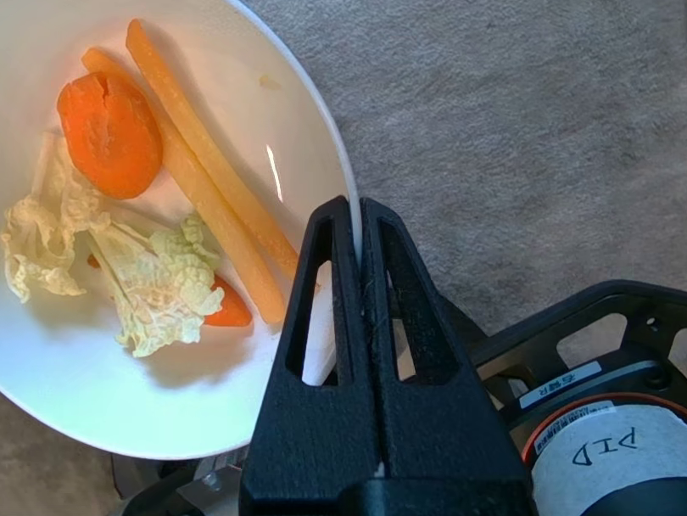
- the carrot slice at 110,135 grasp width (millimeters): 27
